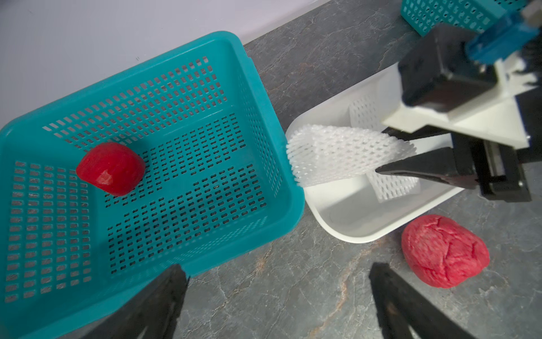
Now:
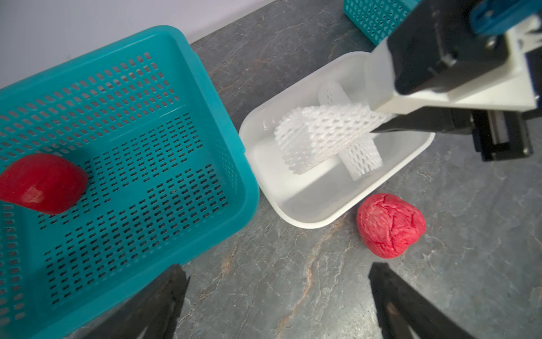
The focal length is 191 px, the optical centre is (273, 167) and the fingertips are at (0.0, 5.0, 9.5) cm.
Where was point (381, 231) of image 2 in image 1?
[433, 257]
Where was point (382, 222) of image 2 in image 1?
[436, 247]
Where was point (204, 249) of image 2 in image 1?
[250, 248]
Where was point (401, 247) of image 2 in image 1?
[456, 279]
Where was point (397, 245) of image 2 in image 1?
[452, 275]
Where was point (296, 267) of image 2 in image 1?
[330, 278]
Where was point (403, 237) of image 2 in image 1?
[460, 268]
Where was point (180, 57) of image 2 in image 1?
[234, 60]
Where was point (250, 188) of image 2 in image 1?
[295, 194]
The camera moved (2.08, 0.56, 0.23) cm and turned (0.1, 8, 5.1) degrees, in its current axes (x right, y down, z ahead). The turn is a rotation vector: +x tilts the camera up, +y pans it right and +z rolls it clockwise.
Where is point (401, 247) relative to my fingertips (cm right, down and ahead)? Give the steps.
In image 1: (456, 279)
Lens distortion: small
Corrected for the turn = (456, 279) rotated by (-0.1, -8, -5.1) degrees = (419, 253)
Parallax in x = 419 − 401 = 18 px
Pixels from centre = 419 − 273 = 146 px
Depth = (focal length × move right − pixels from centre × move ahead) / parallax = (191 × 2.08 − 146 × 0.23) / 18 = (397.28 − 33.58) / 18 = 363.7 / 18 = 20.2 cm
Right of the camera ≈ 13.6 cm
Down from the camera ≈ 8.0 cm
From the fingertips = (right, down, depth) − fingertips = (13.6, 8.0, 20.2) − (0.0, 5.0, 9.5) = (13.6, 3.0, 10.7) cm
Would closing now pinch that exact spot? no
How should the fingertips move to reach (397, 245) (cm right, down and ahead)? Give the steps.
In image 1: (452, 275)
Lens distortion: small
Corrected for the turn = (452, 275) rotated by (-0.1, -8, -5.1) degrees = (415, 250)
Parallax in x = 415 − 397 = 18 px
Pixels from centre = 415 − 273 = 142 px
Depth = (focal length × move right − pixels from centre × move ahead) / parallax = (191 × 2.08 − 142 × 0.23) / 18 = (397.28 − 32.66) / 18 = 364.62 / 18 = 20.3 cm
Right of the camera ≈ 13.3 cm
Down from the camera ≈ 7.8 cm
From the fingertips = (right, down, depth) − fingertips = (13.3, 7.8, 20.3) − (0.0, 5.0, 9.5) = (13.3, 2.8, 10.8) cm
Would closing now pinch that exact spot? no
